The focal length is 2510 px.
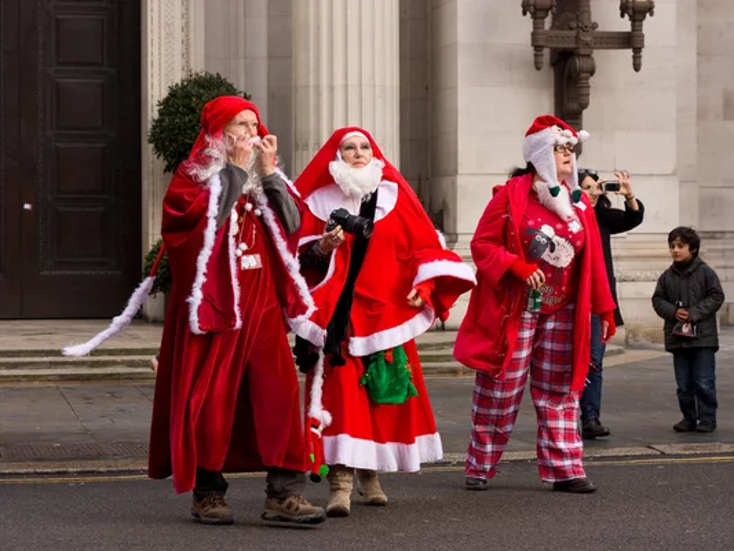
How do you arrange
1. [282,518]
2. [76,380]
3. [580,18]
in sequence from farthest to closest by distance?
[580,18] > [76,380] > [282,518]

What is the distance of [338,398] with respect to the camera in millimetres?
12231

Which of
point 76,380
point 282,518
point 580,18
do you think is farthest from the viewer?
point 580,18

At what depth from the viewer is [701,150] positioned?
2933cm

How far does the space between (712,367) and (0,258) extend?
452 inches

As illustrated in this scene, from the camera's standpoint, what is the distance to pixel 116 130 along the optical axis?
26.8 metres

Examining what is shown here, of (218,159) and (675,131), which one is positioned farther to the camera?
(675,131)

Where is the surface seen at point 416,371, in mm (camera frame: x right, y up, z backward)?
(250, -483, -12650)

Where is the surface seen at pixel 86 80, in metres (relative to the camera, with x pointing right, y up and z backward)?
(-2.99, 2.08, -26.71)

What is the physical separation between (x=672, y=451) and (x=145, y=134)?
1191cm

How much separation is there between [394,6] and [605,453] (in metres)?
10.8

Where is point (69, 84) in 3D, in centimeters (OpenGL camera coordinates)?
(-316, 203, -2665)

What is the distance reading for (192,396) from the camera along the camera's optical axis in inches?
449

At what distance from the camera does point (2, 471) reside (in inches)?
559

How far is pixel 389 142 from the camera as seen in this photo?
83.0 feet

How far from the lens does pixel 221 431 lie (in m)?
11.4

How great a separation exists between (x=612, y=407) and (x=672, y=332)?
1.71 meters

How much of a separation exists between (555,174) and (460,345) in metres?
1.08

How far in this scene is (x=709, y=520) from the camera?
1168 centimetres

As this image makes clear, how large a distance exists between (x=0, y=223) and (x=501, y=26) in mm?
5690

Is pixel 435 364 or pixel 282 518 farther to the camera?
pixel 435 364

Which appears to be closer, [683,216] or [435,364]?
[435,364]

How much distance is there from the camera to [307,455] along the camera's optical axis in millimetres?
11798
